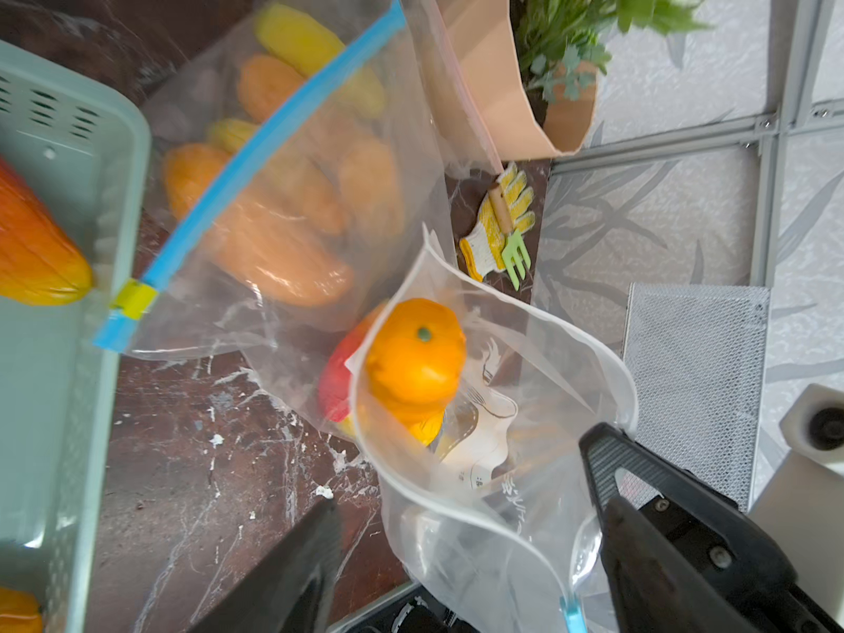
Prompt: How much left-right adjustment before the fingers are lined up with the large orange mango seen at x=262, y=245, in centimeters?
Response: 15.4 cm to the left

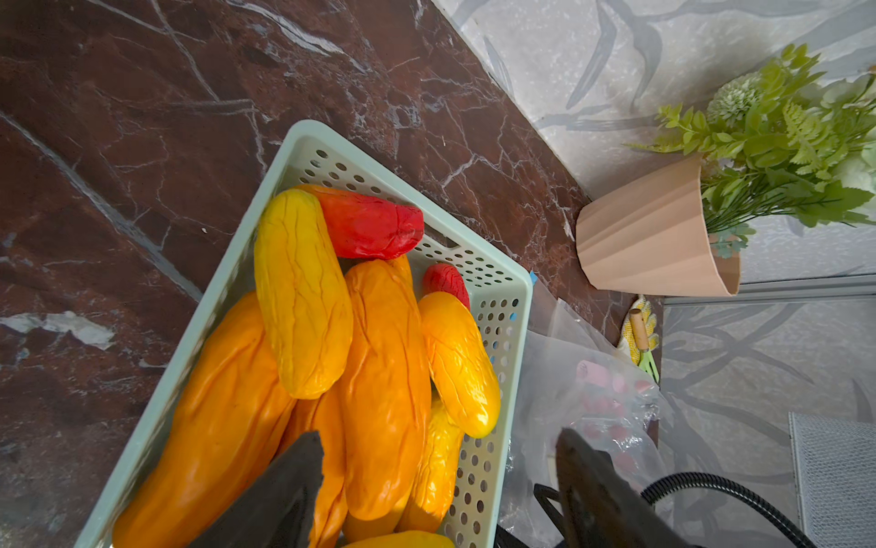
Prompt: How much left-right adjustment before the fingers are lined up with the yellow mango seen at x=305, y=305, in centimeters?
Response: 7.5 cm to the left

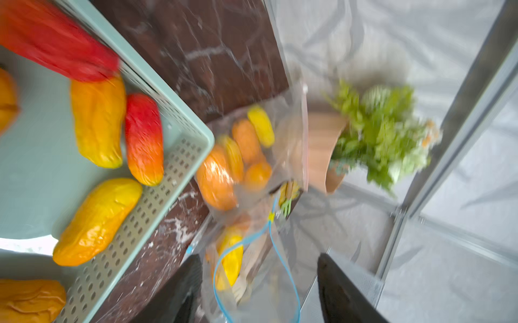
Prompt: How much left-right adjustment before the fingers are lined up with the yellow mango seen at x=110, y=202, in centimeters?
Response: 18.8 cm to the left

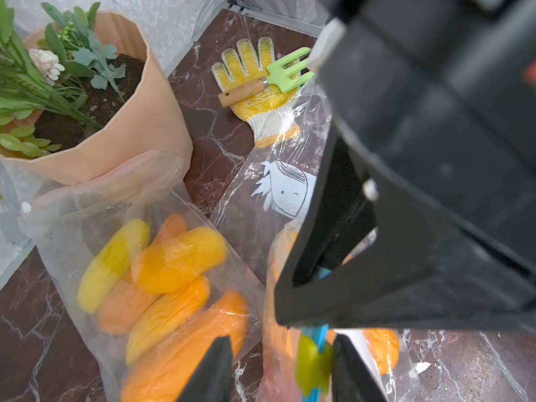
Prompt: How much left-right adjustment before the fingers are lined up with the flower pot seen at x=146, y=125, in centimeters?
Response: 15.3 cm to the left

